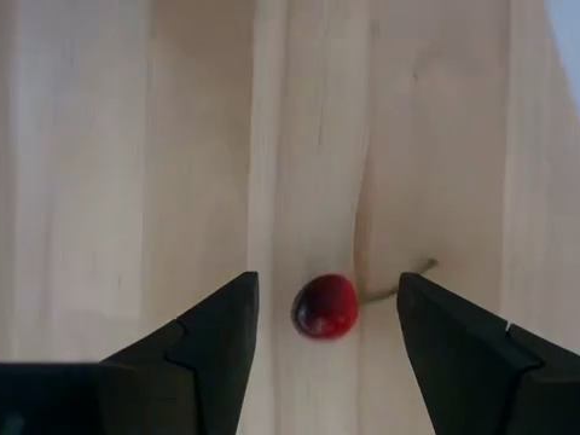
Operator: Is the red cherry at (325, 306) nearer the camera than the surface at (453, 365) is? Reply YES or NO.
Robot: NO
Operator: For the surface at (46, 257) and the surface at (503, 282), which is farther from the camera?
Robot: surface at (46, 257)
Operator: Determine whether the surface at (415, 359) is positioned farther from the camera than the surface at (111, 94). Reply YES or NO.
Robot: NO
Operator: How far does the camera sit from the surface at (61, 225)? (Unit: inches) Digits only.
Robot: 6
